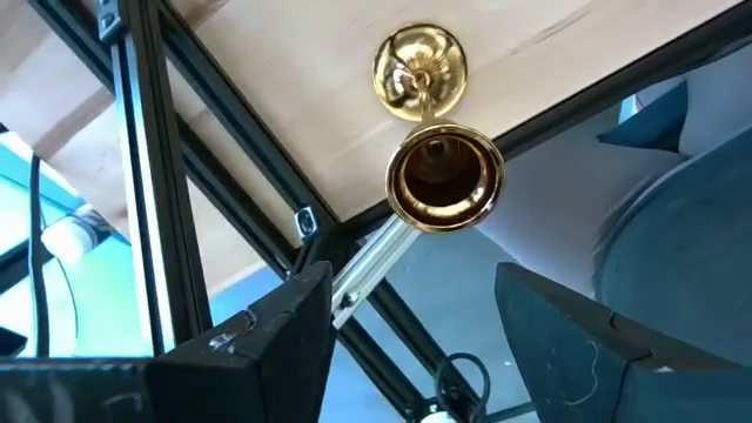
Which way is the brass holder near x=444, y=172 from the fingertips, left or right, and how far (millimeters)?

right 10mm

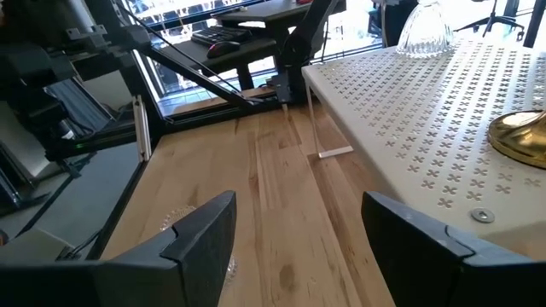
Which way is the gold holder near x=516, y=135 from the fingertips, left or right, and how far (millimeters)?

right 137mm

